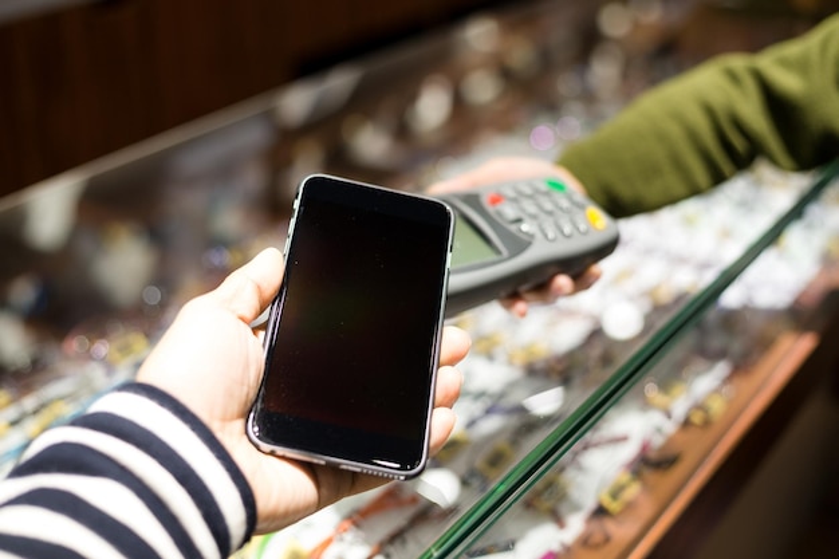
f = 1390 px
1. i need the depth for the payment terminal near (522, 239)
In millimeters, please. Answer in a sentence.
The estimated depth of the payment terminal near (522, 239) from the camera is 795 mm.
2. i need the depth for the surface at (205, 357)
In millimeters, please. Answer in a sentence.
The estimated depth of the surface at (205, 357) from the camera is 653 mm.
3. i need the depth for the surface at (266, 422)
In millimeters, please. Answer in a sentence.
The estimated depth of the surface at (266, 422) from the camera is 657 mm.
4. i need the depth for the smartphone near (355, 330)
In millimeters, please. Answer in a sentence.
The estimated depth of the smartphone near (355, 330) from the camera is 686 mm.
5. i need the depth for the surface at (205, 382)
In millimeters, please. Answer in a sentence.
The estimated depth of the surface at (205, 382) from the camera is 647 mm.
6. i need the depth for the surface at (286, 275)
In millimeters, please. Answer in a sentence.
The estimated depth of the surface at (286, 275) from the camera is 691 mm.
